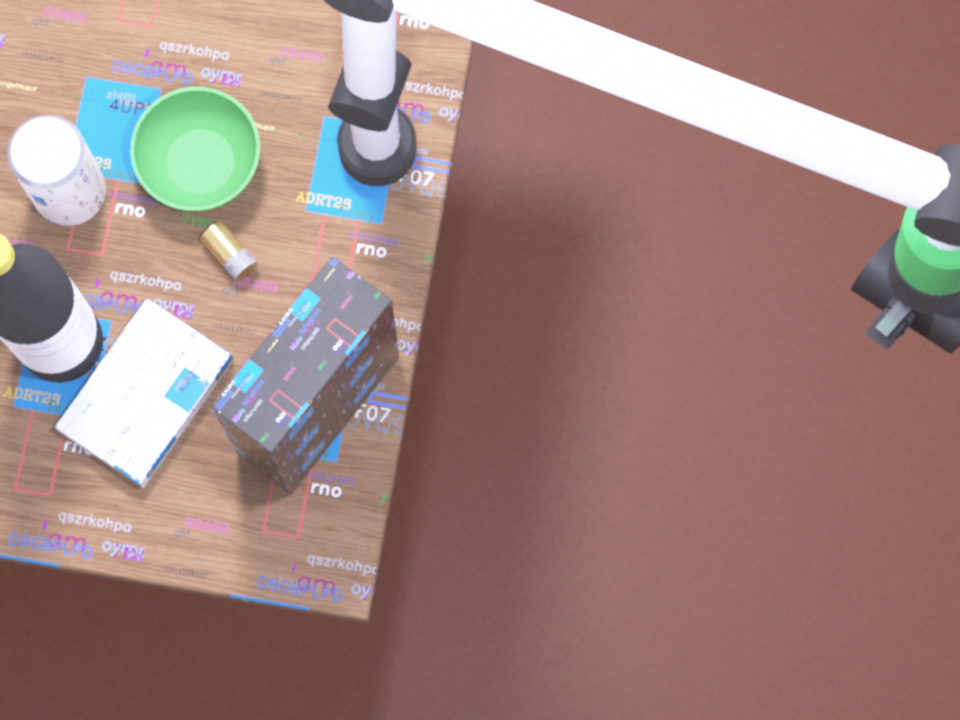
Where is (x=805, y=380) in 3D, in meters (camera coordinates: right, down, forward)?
(0.392, 0.025, 2.671)

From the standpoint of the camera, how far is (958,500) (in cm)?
264.0

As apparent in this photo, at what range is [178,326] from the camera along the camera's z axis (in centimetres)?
195.4

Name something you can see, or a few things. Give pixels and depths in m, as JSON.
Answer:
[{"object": "can", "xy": [56, 170], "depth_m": 1.881}]

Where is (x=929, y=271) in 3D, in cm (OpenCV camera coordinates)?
(34.4, -6.8, 169.8)

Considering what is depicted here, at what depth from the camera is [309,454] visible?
1.89 metres

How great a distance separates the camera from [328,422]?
187.3 centimetres

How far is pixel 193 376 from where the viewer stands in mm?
1944

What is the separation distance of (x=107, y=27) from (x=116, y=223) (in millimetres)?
188

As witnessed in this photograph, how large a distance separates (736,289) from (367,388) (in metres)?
0.87

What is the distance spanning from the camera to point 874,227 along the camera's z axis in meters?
2.71

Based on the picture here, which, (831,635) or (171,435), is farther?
(831,635)

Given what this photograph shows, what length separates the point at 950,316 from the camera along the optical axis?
1.85 m

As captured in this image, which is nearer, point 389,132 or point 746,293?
point 389,132

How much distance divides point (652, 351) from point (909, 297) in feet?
2.97

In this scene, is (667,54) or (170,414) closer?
(667,54)

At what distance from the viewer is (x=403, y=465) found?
8.676 feet

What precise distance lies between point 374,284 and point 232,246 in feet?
0.43
